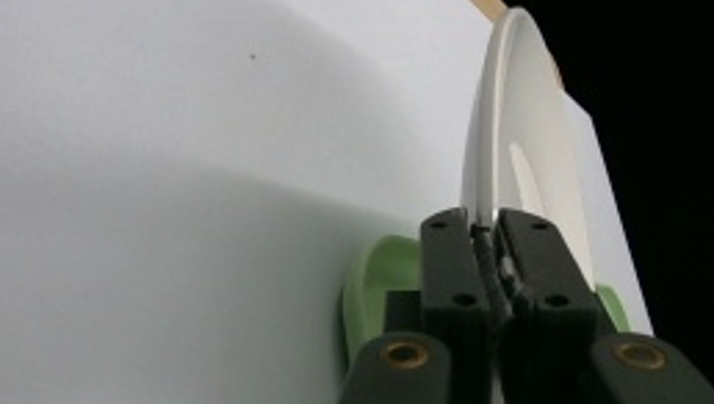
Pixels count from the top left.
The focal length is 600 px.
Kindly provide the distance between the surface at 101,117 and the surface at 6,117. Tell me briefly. I'd say 2.5 cm.
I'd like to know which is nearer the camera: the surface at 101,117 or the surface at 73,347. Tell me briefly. It's the surface at 73,347.
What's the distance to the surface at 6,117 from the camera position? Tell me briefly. 15.9 cm or so.
